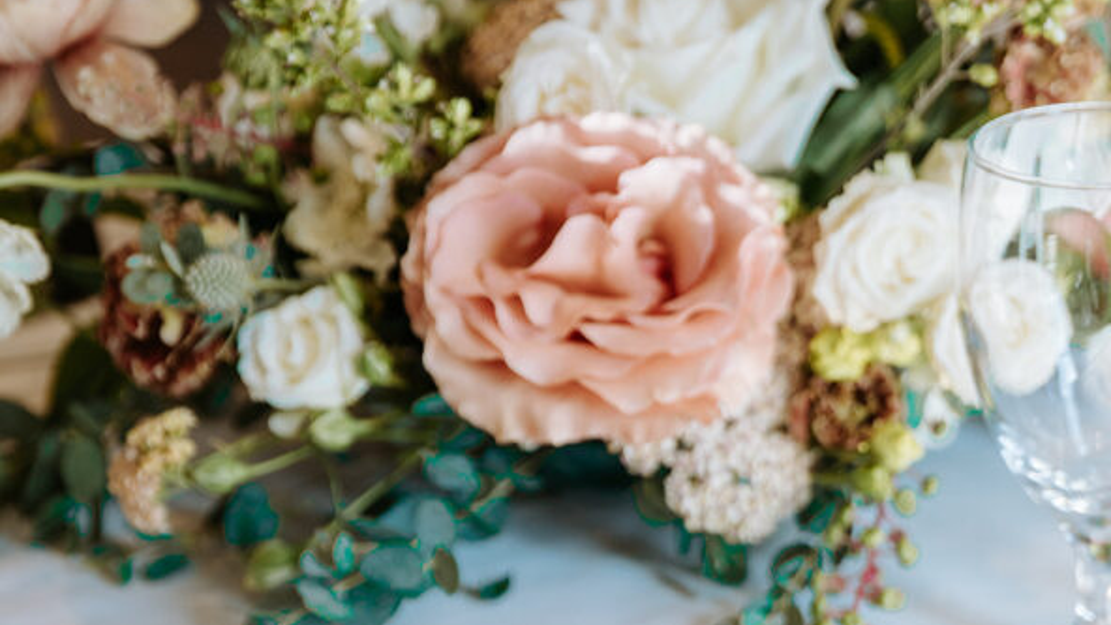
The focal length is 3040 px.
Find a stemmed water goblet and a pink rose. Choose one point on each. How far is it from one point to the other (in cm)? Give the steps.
Stemmed water goblet: at (1106, 363), depth ≈ 79.5 cm
Pink rose: at (593, 278), depth ≈ 84.9 cm
Gap in the image plane ≈ 13.7 cm
Depth gap = 84.9 − 79.5 = 5.4 cm
Straight-line distance = √(gap in the image plane² + depth gap²) = √(13.7² + 5.4²) = 14.7 cm
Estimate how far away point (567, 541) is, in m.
0.964
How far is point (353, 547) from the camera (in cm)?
89.2
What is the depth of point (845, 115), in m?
0.933
